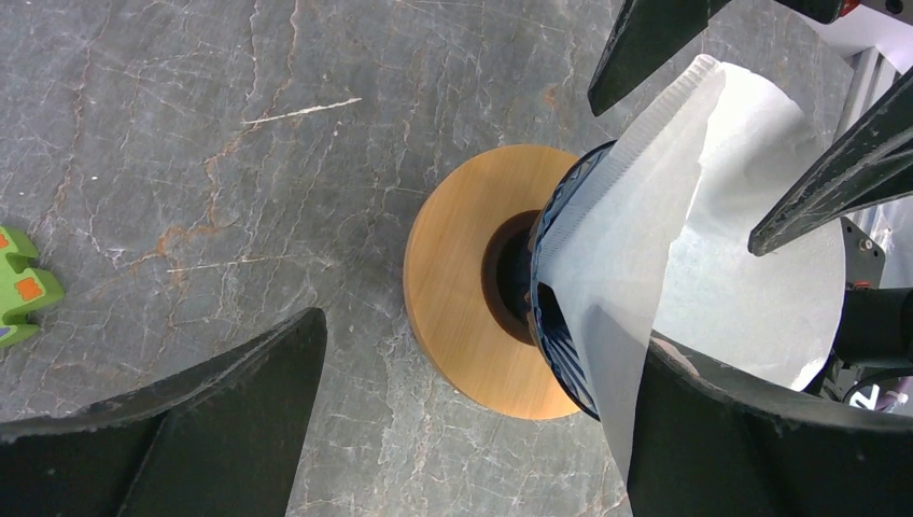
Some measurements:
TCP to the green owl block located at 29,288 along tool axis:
0.04 m
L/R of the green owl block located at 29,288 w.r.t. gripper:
left
